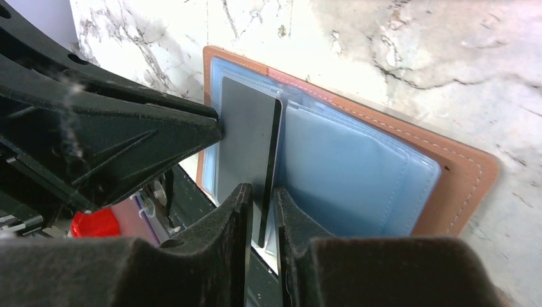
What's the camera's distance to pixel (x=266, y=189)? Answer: Roughly 15.3 centimetres
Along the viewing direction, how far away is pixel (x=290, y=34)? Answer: Roughly 12.3 centimetres
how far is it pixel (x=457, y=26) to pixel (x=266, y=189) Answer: Roughly 10.9 centimetres
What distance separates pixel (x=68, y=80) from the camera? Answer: Roughly 13.2 centimetres
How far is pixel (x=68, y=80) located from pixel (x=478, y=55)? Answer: Roughly 16.5 centimetres
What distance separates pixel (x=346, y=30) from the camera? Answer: Roughly 10.4 centimetres
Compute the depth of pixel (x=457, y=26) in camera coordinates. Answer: Roughly 7.8 centimetres
